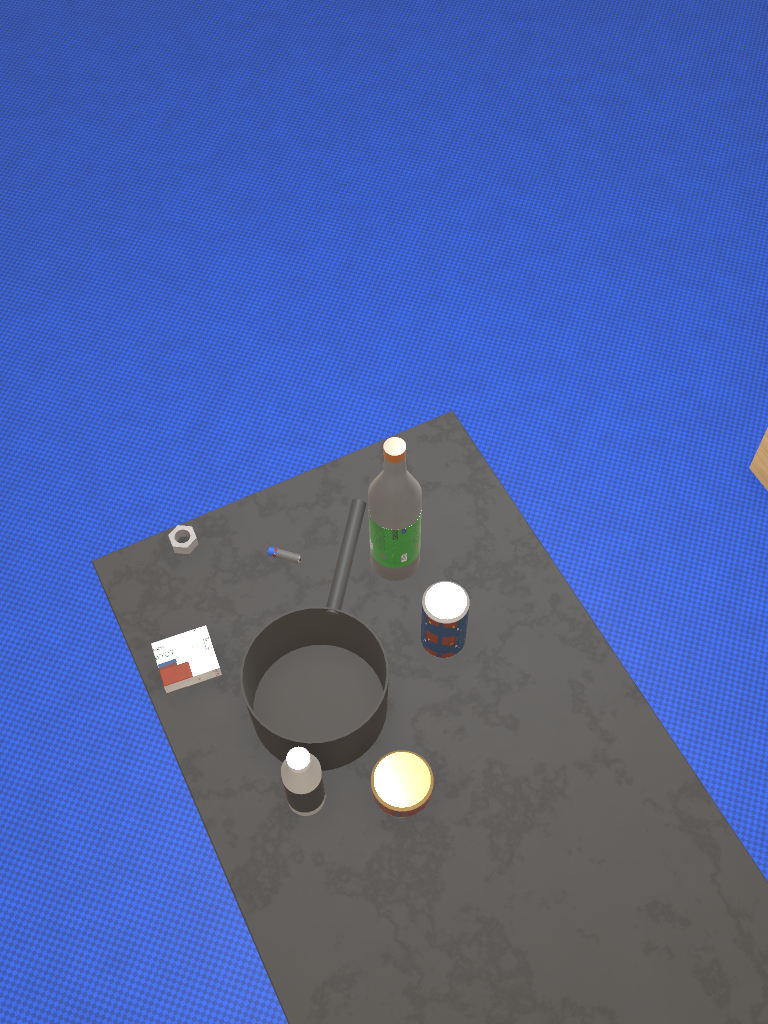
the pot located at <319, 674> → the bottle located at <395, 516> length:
0.3 m
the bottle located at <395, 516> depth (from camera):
1.6 m
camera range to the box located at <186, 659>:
1.7 m
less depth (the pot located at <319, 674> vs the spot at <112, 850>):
the pot located at <319, 674>
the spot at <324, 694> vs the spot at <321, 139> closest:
the spot at <324, 694>
